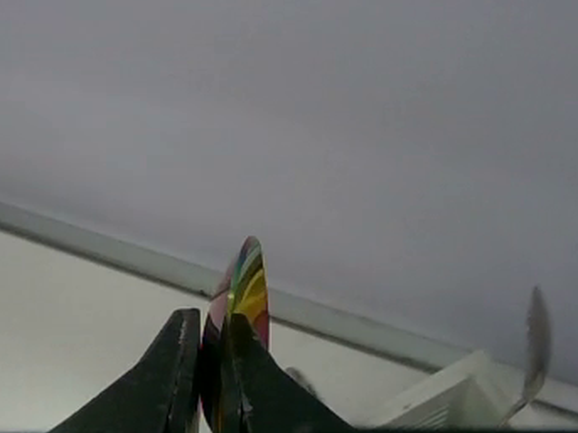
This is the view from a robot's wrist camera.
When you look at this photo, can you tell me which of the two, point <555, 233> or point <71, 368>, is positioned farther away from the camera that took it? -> It would be point <71, 368>.
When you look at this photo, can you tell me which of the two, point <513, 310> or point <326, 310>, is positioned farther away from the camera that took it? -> It would be point <326, 310>.
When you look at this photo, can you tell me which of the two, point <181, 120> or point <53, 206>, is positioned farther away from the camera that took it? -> It would be point <53, 206>.
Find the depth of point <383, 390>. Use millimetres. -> 529 millimetres or so.
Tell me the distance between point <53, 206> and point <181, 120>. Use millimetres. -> It comes to 258 millimetres.
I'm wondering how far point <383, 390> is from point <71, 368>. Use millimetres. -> The distance is about 264 millimetres.
